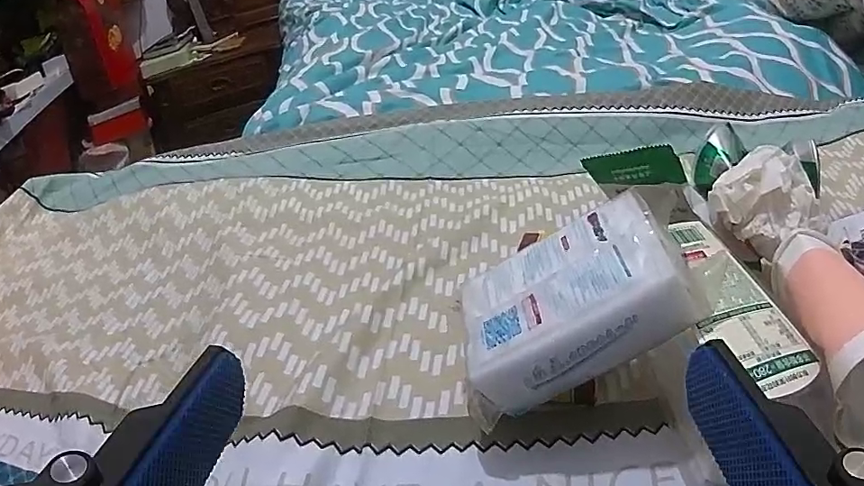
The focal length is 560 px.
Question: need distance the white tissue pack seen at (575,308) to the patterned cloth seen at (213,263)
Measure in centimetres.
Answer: 30.1 centimeters

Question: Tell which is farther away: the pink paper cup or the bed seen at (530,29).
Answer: the bed

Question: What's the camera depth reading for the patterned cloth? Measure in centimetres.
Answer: 39.1 centimeters

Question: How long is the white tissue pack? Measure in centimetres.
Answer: 9.4 centimeters

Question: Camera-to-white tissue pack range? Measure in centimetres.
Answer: 20.7 centimeters

